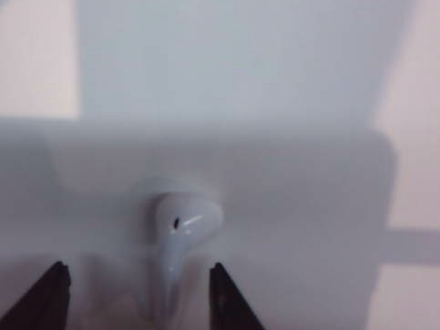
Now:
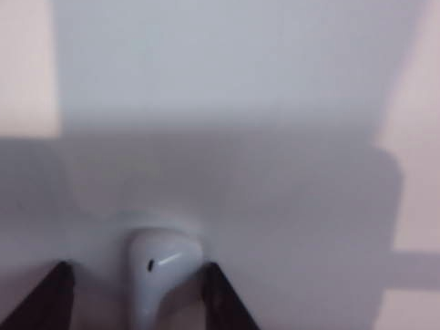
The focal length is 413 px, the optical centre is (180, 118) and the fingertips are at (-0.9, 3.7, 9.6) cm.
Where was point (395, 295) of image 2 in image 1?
[391, 270]
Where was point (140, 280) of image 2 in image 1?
[166, 237]
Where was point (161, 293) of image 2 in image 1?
[185, 252]
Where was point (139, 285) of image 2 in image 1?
[165, 242]
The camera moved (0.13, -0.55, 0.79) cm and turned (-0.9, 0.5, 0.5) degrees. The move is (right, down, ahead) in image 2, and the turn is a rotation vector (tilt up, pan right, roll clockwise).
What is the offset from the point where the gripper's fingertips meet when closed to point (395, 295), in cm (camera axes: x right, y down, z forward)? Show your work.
In image 1: (391, 270)
Lens distortion: small
With the camera's turn undone = (391, 270) rotated by (0.9, -0.5, -0.5) degrees = (387, 260)
Shift in y = 260 − 295 = -35 px
Pixels from centre = 260 − 118 = 142 px
Depth = (focal length × move down − pixels from centre × move ahead) / shift = (413 × (-0.55) − 142 × 0.79) / (-35) = (-227.15 − 112.18) / (-35) = -339.33 / (-35) = 9.7 cm
Right of the camera = (x − centre x) × depth / focal length = (395 − 180) × 9.7 / 413 = 5.0 cm
Down from the camera = (y − centre y) × depth / focal length = (295 − 118) × 9.7 / 413 = 4.2 cm
From the fingertips = (right, down, depth) − fingertips = (5.0, 4.2, 9.7) − (-0.9, 3.7, 9.6) = (5.9, 0.5, 0.1) cm
If I closed now, would that point be between the fingertips? no
